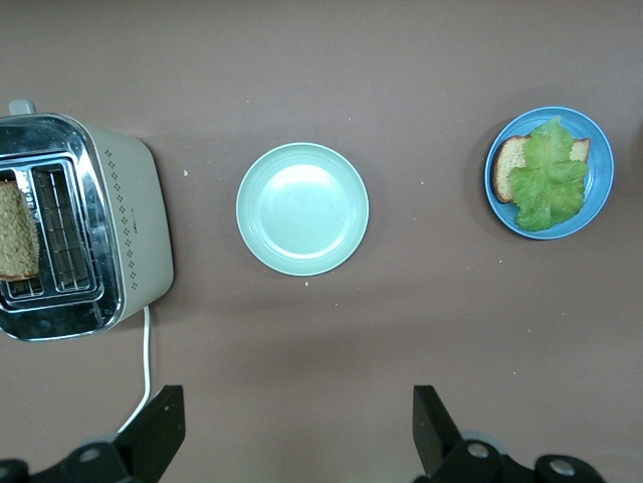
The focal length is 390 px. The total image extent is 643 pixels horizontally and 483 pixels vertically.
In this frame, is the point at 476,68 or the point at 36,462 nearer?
the point at 476,68

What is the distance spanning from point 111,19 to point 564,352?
0.888 meters

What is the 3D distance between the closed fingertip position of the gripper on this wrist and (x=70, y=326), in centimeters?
39.3

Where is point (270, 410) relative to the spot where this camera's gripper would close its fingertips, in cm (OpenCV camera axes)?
(-8.0, 21.4, 48.8)

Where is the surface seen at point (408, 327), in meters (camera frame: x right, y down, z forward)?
(0.138, 0.134, 0.640)

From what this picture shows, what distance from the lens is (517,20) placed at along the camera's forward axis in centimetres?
58.5

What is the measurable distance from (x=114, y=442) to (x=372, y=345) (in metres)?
0.558

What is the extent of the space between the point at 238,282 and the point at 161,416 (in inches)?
19.78

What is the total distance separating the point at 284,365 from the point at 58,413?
1.269ft

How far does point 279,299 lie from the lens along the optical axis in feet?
2.063

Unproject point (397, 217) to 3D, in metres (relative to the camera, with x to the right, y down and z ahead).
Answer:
(0.115, -0.044, 0.617)

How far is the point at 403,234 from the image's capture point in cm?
62.0

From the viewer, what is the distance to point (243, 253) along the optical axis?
0.618 metres

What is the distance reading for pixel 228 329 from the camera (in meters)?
0.633

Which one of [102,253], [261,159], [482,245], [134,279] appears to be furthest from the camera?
[482,245]

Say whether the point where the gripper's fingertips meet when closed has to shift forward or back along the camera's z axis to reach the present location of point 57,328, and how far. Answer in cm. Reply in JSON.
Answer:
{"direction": "forward", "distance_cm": 27.6}

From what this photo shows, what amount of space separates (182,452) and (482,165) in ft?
2.255

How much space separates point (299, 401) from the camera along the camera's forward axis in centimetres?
65.1

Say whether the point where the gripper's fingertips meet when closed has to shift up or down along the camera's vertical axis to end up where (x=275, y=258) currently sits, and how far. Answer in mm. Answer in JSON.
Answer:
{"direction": "up", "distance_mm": 43}

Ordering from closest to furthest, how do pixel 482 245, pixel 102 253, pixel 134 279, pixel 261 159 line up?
pixel 102 253 < pixel 134 279 < pixel 261 159 < pixel 482 245

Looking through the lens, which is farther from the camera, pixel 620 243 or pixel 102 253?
pixel 620 243

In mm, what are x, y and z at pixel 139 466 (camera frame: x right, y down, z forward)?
(-55, 65, 114)

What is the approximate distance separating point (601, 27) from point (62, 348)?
0.986 m

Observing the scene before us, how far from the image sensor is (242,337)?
0.635m

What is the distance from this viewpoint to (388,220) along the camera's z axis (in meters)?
0.617

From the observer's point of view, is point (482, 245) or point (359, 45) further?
point (482, 245)

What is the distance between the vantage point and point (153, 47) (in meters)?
0.576
